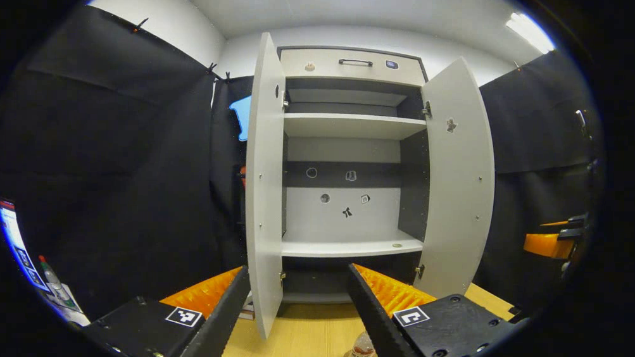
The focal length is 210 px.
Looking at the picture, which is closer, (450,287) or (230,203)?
(450,287)

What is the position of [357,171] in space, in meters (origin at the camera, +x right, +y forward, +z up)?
(0.158, 0.803, 0.033)

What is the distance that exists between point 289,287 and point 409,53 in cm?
209.0

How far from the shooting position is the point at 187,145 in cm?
89.7

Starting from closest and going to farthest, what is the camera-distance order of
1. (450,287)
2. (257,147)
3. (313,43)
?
1. (257,147)
2. (450,287)
3. (313,43)

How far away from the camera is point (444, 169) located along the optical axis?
494mm

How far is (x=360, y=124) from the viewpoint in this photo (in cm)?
61.3

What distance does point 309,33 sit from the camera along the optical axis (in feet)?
4.644

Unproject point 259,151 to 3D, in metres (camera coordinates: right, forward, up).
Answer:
(-0.093, 0.317, 0.049)

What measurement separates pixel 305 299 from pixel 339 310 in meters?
0.210

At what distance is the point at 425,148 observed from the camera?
0.597 meters

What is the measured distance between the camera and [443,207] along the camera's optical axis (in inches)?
19.33

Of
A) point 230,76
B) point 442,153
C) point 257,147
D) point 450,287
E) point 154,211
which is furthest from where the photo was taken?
point 230,76

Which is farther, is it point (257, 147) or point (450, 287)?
point (450, 287)

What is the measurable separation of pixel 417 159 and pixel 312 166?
1.308ft

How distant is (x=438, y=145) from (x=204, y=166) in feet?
3.709

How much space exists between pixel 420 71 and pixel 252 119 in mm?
608

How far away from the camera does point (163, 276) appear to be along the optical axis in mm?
660

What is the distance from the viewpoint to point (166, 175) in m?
0.763

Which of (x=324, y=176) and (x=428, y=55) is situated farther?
(x=428, y=55)

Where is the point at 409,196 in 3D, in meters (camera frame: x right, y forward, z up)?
(0.350, 0.717, -0.076)

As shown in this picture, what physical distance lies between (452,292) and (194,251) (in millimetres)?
1189

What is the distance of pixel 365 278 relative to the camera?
0.127 m
